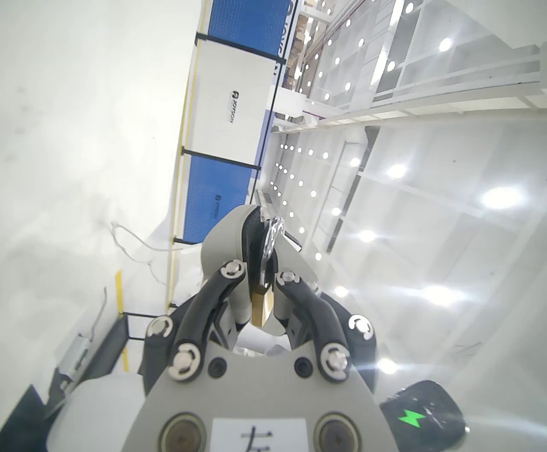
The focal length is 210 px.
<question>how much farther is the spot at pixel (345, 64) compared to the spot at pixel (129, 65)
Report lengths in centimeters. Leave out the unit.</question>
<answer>528.3</answer>
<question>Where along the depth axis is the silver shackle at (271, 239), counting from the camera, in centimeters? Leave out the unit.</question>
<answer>11.6</answer>
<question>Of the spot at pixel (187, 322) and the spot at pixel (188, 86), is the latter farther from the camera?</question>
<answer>Yes.</answer>
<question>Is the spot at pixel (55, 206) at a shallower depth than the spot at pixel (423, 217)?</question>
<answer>Yes.</answer>
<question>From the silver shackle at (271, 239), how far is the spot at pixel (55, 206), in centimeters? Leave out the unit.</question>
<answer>24.3</answer>
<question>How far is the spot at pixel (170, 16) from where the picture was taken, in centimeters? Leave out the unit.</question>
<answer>33.5</answer>
